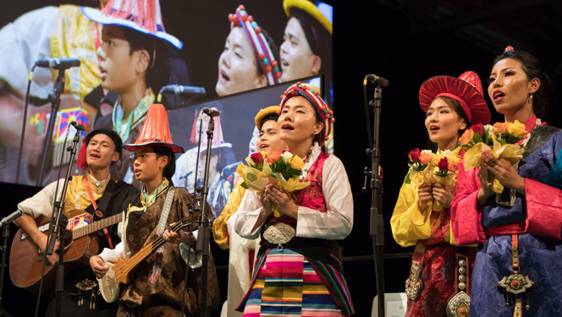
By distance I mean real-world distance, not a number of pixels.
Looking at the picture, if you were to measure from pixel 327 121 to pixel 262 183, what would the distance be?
613 millimetres

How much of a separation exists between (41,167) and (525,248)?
457 cm

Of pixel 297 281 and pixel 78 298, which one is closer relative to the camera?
pixel 297 281

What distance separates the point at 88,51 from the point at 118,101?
56cm

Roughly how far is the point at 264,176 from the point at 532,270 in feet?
3.96

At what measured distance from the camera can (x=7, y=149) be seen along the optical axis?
216 inches

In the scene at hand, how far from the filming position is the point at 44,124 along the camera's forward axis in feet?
18.8

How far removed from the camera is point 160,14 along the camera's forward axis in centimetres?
644

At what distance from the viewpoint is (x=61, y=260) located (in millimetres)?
3689

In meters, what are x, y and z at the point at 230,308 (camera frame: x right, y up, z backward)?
(-0.33, -0.97, -4.01)

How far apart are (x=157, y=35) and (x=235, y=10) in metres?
0.94

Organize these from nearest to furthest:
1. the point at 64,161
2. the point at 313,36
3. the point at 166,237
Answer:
1. the point at 166,237
2. the point at 64,161
3. the point at 313,36

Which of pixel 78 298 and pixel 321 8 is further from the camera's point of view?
pixel 321 8

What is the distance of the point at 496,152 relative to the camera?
2.33 metres

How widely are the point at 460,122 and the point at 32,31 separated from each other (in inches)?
168

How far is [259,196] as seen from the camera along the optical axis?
122 inches

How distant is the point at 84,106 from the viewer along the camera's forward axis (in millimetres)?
5996

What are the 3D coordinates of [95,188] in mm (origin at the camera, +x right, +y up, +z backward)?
(-1391, -222, -4649)

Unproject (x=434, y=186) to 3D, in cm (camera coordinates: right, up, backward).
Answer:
(73, -13, -293)

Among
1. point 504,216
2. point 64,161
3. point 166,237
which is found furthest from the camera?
point 64,161

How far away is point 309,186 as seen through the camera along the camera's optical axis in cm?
294

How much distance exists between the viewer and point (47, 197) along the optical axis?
182 inches

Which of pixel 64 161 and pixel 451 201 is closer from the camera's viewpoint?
pixel 451 201
